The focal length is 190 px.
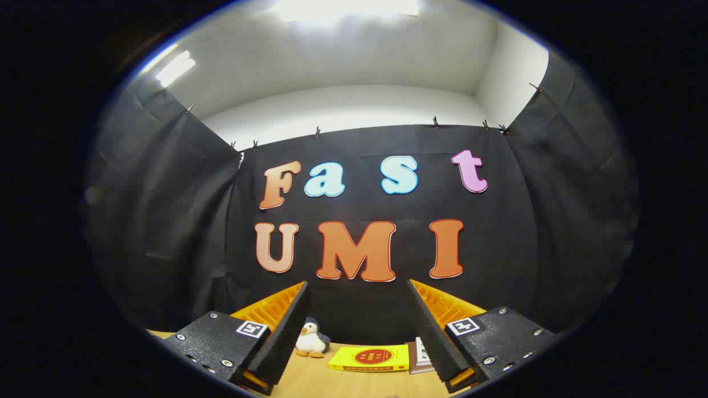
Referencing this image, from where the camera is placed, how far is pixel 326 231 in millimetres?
894

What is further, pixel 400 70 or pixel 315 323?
pixel 400 70

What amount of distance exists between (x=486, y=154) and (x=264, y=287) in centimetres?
154.1

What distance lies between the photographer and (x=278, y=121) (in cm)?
182.1

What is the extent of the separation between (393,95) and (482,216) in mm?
1888

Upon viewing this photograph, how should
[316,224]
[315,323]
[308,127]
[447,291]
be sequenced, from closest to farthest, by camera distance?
[315,323]
[447,291]
[316,224]
[308,127]

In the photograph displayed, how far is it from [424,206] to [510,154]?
2.358 ft

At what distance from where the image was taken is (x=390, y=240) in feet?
2.642

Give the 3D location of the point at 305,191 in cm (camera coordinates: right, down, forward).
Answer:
(-27.2, -5.1, 102.0)

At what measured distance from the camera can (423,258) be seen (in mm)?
740

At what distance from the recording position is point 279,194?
1058mm

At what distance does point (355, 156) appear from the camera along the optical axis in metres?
1.032

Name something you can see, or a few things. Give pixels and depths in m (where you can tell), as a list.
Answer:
- brownish book (420,356)
- wooden table (317,382)
- small penguin plush toy (312,339): 0.488 m
- flat yellow box (370,358)

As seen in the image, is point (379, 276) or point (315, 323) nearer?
point (315, 323)

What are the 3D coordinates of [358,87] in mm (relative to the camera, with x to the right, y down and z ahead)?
(55, -1654, 1999)

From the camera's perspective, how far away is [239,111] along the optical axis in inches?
81.80

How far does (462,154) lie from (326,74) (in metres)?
2.008

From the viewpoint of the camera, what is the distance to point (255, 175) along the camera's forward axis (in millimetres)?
1184
